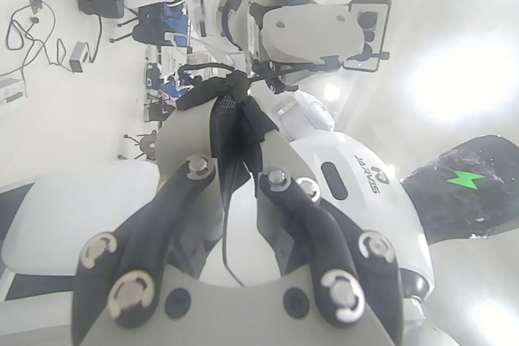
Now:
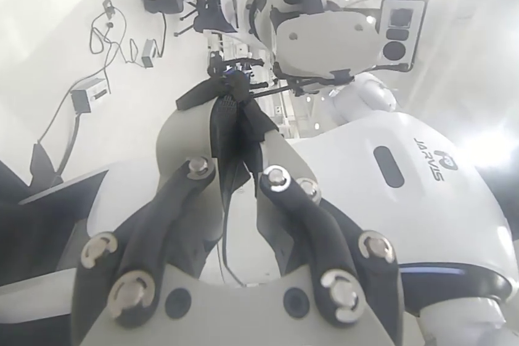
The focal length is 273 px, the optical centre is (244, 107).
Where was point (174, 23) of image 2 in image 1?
[110, 29]
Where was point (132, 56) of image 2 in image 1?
[58, 58]
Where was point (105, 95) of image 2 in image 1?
[19, 98]
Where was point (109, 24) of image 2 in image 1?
[33, 19]
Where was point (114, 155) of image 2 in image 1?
[24, 169]
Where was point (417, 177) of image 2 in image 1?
[359, 190]
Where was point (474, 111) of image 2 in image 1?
[382, 137]
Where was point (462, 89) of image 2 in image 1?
[374, 118]
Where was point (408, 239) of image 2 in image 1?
hidden
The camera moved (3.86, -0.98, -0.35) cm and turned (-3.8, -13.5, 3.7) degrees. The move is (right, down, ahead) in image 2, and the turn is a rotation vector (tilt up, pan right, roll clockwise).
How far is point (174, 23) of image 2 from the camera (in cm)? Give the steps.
Match in image 1: (110, 29)
Lens distortion: small
Without the rotation = (110, 29) rotated by (3.8, 13.5, -3.7) degrees = (176, 23)
Shift in x = 176 − 174 = 2 px, too small to triangulate
Estimated depth ≈ 336.4 cm
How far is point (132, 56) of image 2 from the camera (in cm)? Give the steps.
Match in image 1: (58, 58)
Lens distortion: small
Without the rotation = (58, 58) rotated by (3.8, 13.5, -3.7) degrees = (136, 55)
Shift in x = 136 − 132 = 4 px, too small to triangulate
Estimated depth ≈ 221.0 cm
